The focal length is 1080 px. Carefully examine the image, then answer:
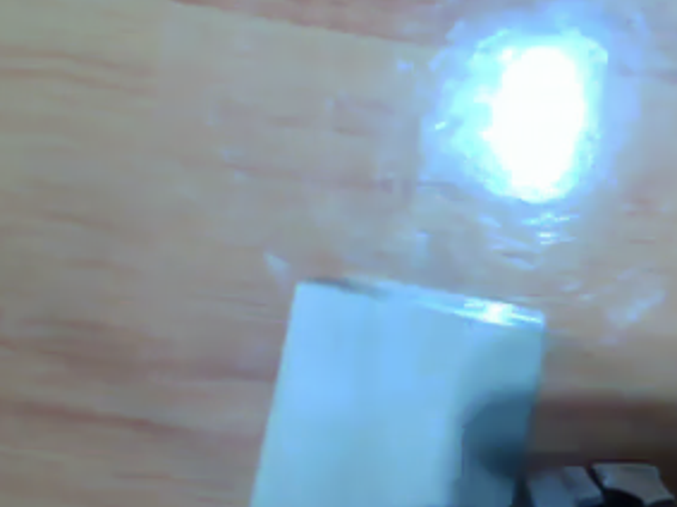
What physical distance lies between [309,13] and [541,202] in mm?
70

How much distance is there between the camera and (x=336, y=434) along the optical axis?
8.06 inches

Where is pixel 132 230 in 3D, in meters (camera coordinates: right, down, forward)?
(-0.048, -0.005, 0.259)

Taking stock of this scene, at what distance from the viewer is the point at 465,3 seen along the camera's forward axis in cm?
24.7

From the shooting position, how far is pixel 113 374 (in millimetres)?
259

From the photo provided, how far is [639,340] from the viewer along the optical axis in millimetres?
239

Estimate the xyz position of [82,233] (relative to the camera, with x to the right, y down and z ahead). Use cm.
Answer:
(-6.0, -0.5, 26.1)

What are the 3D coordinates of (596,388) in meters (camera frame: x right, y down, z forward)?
(0.058, 0.030, 0.241)

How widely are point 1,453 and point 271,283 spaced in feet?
0.252

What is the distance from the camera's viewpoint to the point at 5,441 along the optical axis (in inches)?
10.38

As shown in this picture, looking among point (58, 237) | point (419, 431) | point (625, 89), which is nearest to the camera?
point (419, 431)

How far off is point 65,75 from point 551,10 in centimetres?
11.5

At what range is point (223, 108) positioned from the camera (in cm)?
25.6

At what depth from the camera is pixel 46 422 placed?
26.2cm

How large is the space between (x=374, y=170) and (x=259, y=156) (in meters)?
0.027

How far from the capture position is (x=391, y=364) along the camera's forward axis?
0.204m

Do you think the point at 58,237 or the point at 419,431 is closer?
the point at 419,431

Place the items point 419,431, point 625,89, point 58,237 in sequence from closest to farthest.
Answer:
point 419,431 → point 625,89 → point 58,237

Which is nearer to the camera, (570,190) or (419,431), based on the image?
(419,431)

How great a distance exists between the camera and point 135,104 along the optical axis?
0.259 metres

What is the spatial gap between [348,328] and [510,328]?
0.101 feet

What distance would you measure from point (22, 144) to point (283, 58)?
66 mm

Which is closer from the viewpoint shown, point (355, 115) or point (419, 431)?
point (419, 431)
